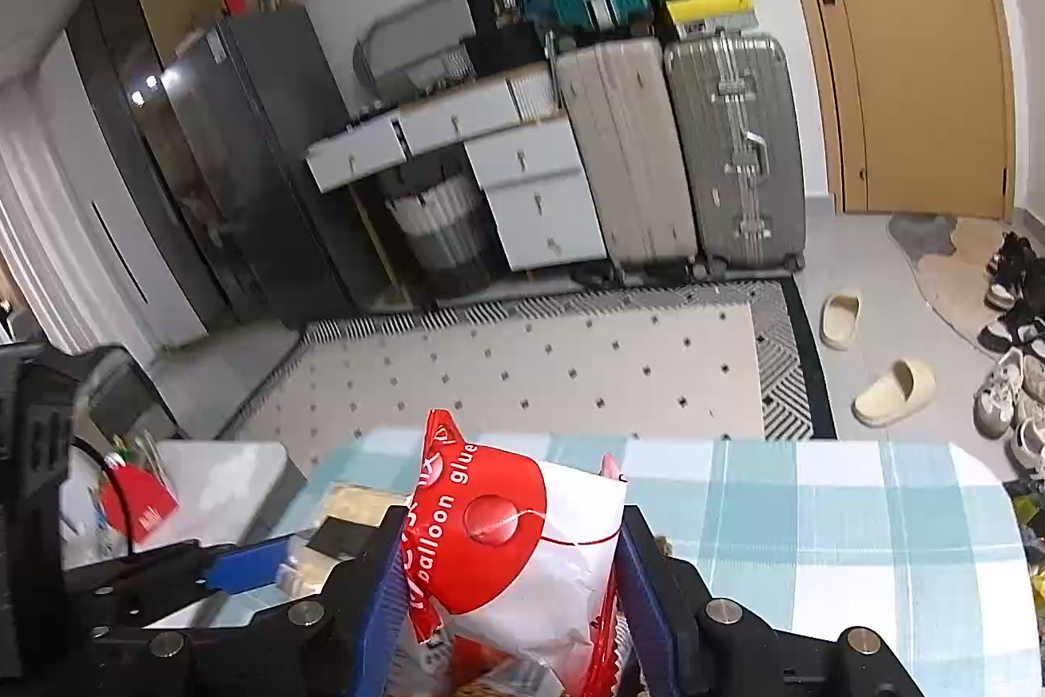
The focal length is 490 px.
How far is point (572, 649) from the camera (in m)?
0.102
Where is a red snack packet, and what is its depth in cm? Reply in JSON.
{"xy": [510, 539], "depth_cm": 10.9}
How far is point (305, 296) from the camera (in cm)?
239.5
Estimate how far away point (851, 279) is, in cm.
137.4
